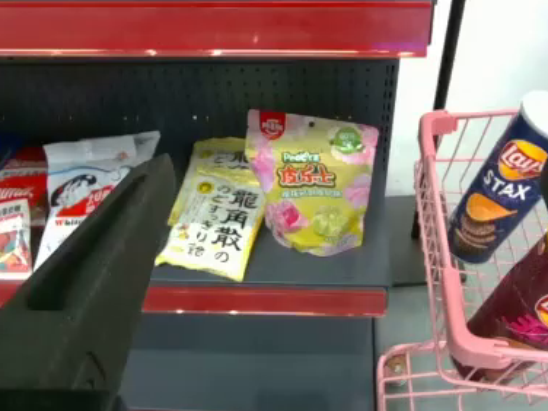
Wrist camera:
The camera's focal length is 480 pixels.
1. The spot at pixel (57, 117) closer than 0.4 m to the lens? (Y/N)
N
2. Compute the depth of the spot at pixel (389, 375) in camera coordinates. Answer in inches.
38.5 in
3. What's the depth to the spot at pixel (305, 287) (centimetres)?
67.0 cm
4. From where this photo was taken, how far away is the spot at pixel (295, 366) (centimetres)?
100.4 cm
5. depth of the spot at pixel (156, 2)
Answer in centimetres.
35.6 cm
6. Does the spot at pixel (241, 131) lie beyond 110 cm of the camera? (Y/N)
N
